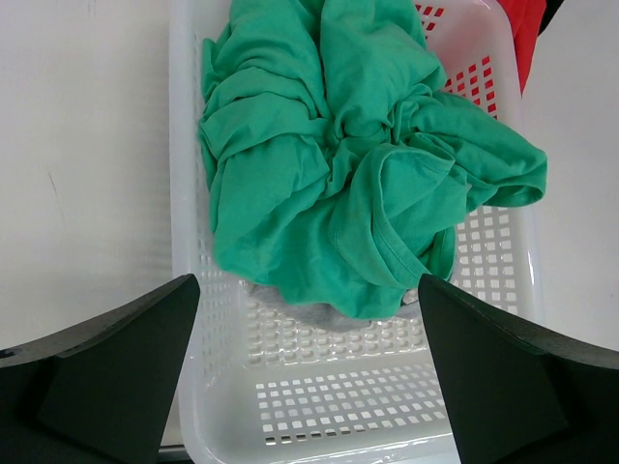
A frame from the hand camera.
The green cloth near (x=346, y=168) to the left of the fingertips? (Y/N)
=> N
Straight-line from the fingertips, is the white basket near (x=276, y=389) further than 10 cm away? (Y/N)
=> Y
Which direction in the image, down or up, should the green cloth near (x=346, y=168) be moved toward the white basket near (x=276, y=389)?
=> down
